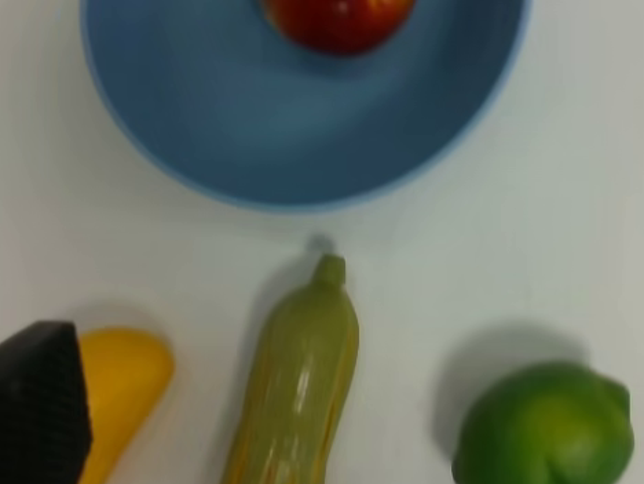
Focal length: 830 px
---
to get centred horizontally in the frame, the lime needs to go left.
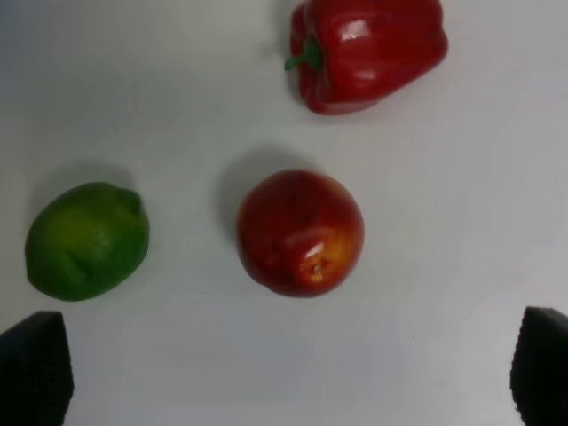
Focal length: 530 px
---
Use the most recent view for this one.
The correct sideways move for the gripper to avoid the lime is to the right.
